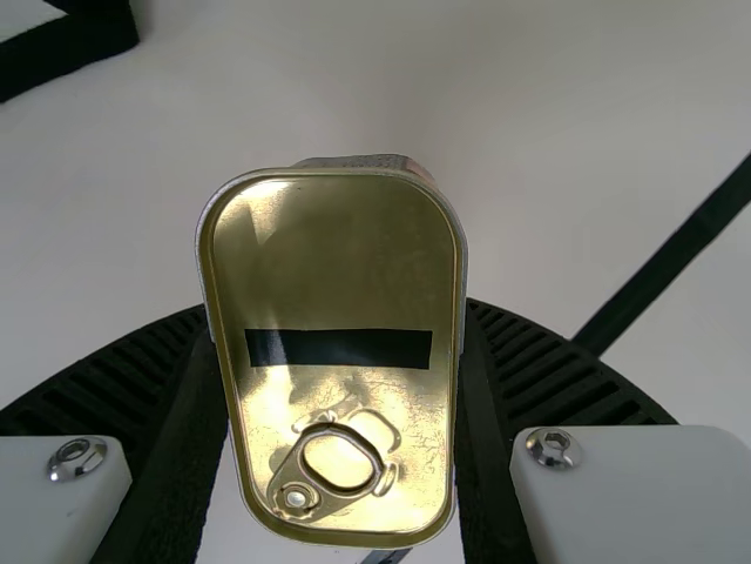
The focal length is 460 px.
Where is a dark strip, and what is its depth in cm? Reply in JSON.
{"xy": [337, 347], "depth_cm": 9.9}
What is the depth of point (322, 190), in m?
0.09
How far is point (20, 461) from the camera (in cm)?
6.3
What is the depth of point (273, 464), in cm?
10.7
